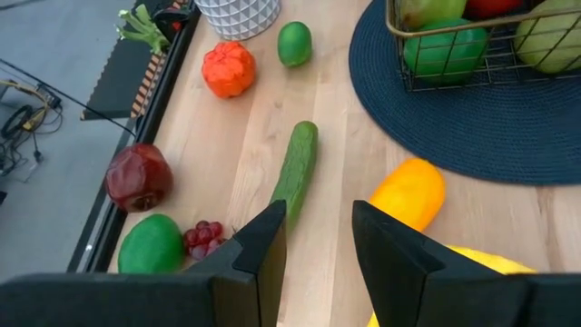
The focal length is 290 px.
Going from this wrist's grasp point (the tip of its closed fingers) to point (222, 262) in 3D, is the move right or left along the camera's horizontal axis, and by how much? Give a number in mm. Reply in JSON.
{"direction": "left", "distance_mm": 25}

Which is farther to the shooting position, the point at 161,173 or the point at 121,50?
the point at 121,50

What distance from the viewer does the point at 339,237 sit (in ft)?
1.033

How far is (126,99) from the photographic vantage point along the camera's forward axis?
1.845 m

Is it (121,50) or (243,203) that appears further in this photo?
(121,50)

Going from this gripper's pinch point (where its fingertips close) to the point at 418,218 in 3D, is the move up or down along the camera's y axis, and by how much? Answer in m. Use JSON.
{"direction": "down", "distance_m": 0.027}

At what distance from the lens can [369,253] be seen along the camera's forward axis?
3.50 inches

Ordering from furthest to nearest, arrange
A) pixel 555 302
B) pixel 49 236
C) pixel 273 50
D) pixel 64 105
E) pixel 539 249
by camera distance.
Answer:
pixel 64 105
pixel 49 236
pixel 273 50
pixel 539 249
pixel 555 302

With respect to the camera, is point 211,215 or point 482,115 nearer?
point 482,115

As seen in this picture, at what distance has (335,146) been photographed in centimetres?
36.1

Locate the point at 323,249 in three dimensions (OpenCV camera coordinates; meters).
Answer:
(0.033, 0.089, 0.315)

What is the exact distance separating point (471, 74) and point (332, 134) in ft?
0.579

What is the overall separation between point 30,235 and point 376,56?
2122 millimetres

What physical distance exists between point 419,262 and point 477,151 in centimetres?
29.9

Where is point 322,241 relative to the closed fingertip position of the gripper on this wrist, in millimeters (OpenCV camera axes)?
(22, 62, 209)

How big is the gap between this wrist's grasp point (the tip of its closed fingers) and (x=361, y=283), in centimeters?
21.3

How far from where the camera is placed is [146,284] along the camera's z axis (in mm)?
35

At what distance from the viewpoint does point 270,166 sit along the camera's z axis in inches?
14.85

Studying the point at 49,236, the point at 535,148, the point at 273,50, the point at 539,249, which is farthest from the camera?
the point at 49,236

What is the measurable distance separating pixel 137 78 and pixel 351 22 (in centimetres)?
186.6

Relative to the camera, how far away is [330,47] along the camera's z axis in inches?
16.92

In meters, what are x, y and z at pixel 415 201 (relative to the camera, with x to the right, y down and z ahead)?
(0.109, 0.031, 0.261)

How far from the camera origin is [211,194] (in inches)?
15.16

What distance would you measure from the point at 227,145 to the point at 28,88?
2644 millimetres

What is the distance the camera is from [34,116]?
208.8 cm

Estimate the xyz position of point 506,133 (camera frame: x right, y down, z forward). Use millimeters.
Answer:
(224, -35, 307)

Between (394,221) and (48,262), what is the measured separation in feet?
6.661
